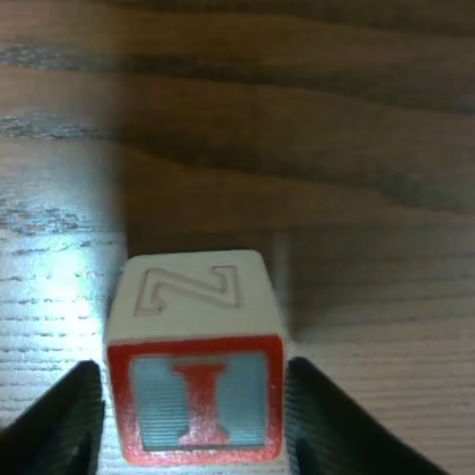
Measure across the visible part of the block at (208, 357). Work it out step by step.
Physical size ≈ 3.0 cm
Opposite edges: (108, 361), (284, 355)
Size in pixels = √((284 - 108)² + (361 - 355)²) = 176 px
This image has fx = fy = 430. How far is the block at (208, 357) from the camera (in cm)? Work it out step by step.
Distance = focal length · physical size / size in pixels = 430 · 3.0 / 176 = 7.3 cm
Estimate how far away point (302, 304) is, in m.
0.102
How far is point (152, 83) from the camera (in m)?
0.083
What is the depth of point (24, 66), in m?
0.082
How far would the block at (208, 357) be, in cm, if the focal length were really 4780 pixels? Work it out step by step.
Distance = focal length · physical size / size in pixels = 4780 · 3.0 / 176 = 81.5 cm
